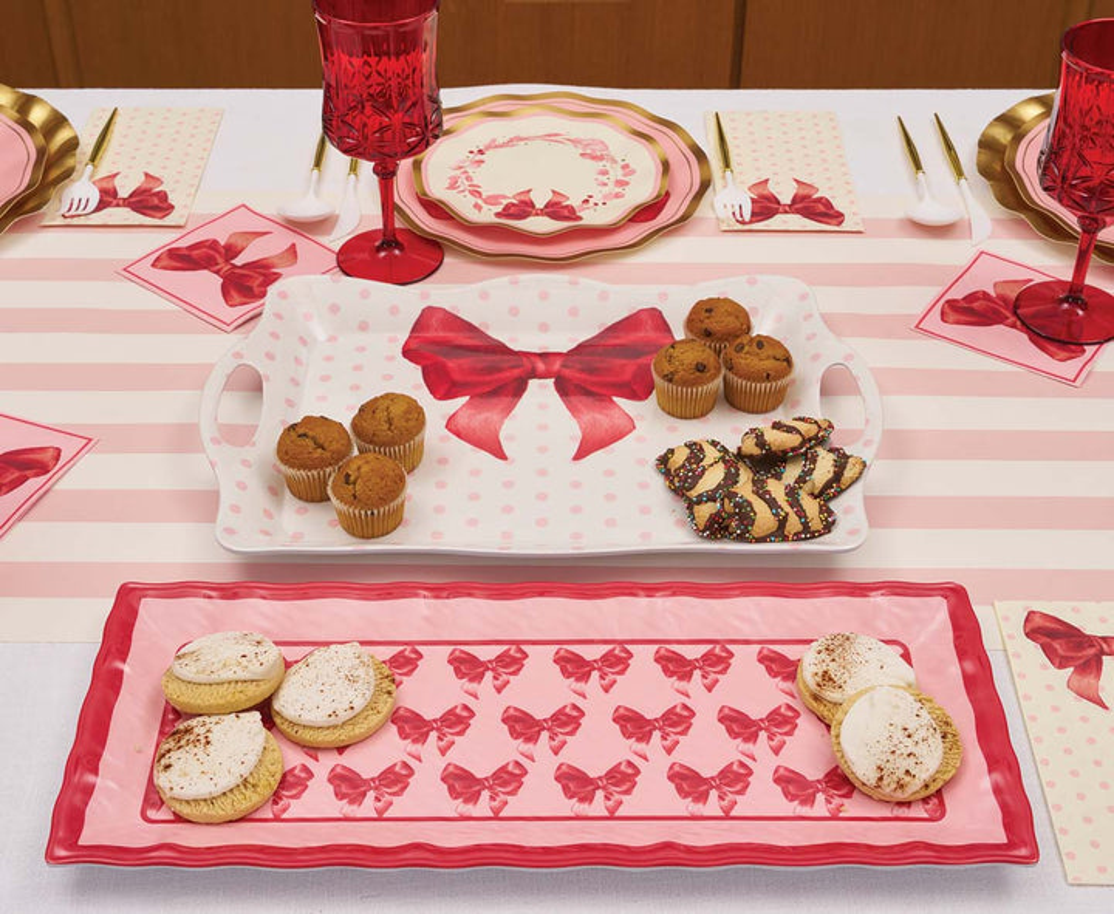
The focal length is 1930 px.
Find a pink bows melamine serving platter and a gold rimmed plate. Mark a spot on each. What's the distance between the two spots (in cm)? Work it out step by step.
Pink bows melamine serving platter: at (550, 730), depth ~ 104.9 cm
Gold rimmed plate: at (1023, 170), depth ~ 143.8 cm
Difference in the image plane ~ 50.6 cm
Depth difference = 143.8 - 104.9 = 38.9 cm
Distance = sqrt(difference in the image plane**2 + depth difference**2) = sqrt(50.6**2 + 38.9**2) = 63.8 cm
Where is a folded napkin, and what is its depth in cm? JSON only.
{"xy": [146, 166], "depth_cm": 146.4}
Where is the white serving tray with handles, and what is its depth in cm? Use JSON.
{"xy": [536, 436], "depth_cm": 123.4}
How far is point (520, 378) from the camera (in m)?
1.277
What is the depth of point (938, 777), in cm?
101.0
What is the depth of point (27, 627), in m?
1.112
